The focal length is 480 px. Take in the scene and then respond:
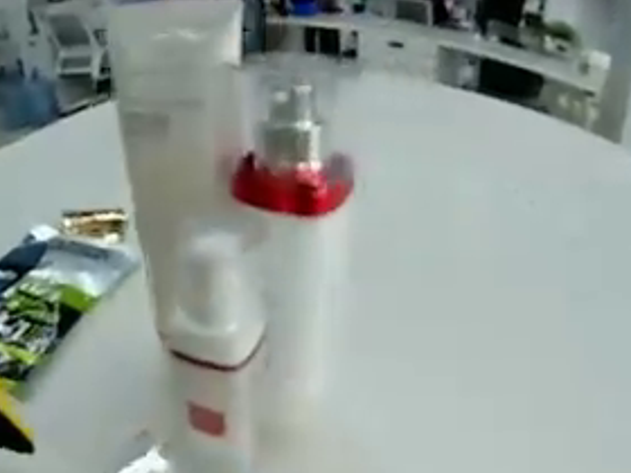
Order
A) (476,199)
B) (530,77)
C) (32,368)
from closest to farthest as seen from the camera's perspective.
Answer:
(32,368), (476,199), (530,77)

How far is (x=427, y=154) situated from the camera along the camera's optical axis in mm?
580

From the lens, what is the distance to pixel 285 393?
191 mm

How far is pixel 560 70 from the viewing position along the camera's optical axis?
222.0 cm

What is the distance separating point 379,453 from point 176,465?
9.7cm

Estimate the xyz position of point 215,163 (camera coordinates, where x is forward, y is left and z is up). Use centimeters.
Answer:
(16.8, 3.5, 2.7)

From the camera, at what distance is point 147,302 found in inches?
11.51

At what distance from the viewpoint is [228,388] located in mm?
147

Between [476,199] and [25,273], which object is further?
[476,199]

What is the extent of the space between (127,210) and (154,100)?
0.889 feet

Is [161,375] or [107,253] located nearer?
[161,375]

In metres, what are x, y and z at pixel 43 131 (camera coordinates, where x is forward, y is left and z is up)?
(0.647, 0.409, 0.188)

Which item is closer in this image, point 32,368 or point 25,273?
point 32,368

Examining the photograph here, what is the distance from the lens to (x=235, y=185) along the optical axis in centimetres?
16.2

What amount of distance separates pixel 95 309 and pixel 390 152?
0.40 metres

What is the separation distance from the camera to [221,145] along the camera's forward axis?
0.542ft

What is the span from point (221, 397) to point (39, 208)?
1.202 ft

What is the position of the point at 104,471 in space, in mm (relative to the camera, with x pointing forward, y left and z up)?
(181, 95, -106)

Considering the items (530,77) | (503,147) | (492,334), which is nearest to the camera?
(492,334)

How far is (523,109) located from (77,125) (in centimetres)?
88.0

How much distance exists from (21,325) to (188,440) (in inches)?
6.64

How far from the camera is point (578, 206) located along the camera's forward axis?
51.6 cm

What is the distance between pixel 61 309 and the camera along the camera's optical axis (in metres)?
0.28
